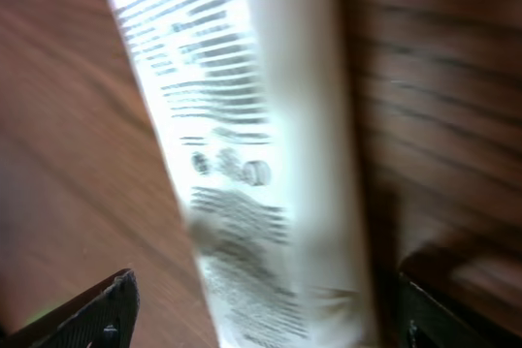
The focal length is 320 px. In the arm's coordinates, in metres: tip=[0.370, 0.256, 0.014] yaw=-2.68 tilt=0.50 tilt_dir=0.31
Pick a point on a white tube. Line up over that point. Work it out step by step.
White tube: at (235, 57)
Spot straight below the gripper: (267, 282)
Error right in the image ≈ -0.009 m
Error up in the image ≈ 0.066 m
Image right, in the arm's axes = (cos(yaw), sin(yaw)) = (cos(-2.68), sin(-2.68)) = (-0.895, -0.445)
Image up, in the arm's axes = (-sin(yaw), cos(yaw)) = (0.445, -0.895)
Move = error right × image right + error up × image up = -0.009 × (-0.895, -0.445) + 0.066 × (0.445, -0.895) = (0.037, -0.055) m
Goal = tip + move = (0.370, 0.256) + (0.037, -0.055) = (0.407, 0.201) m
Length of the move = √(0.037² + (-0.055)²) = 0.066 m
Lined up already (within 0.02 m)? 0.066 ≥ 0.02, so no
